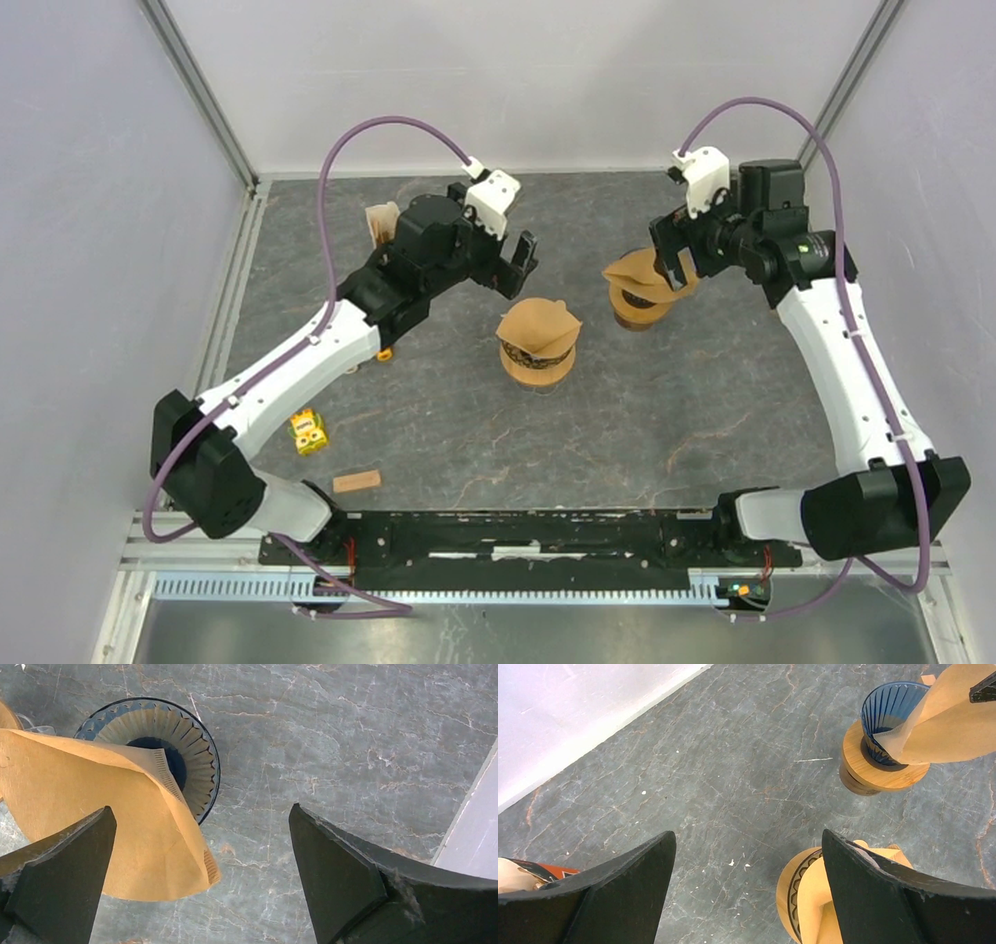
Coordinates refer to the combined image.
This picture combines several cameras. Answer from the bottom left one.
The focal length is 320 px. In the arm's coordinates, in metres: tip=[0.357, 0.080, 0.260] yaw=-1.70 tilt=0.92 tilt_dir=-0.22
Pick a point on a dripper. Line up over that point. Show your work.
Dripper: pixel (185, 743)
Going straight down, the gripper lands at: (191, 805)
Offset right in the picture ≈ -0.003 m
Offset up in the picture ≈ 0.042 m
Picture right, in the arm's axes = (cos(yaw), sin(yaw)) = (cos(-1.70), sin(-1.70)) = (-0.129, -0.992)
Picture up, in the arm's axes = (-sin(yaw), cos(yaw)) = (0.992, -0.129)
Move = offset right × picture right + offset up × picture up = -0.003 × (-0.129, -0.992) + 0.042 × (0.992, -0.129) = (0.042, -0.002) m
Goal = tip + move = (0.357, 0.080) + (0.042, -0.002) = (0.399, 0.078) m
Length of the move = √(0.042² + (-0.002)²) = 0.042 m
Lined up before moving (within 0.02 m)? 0.042 ≥ 0.02, so no
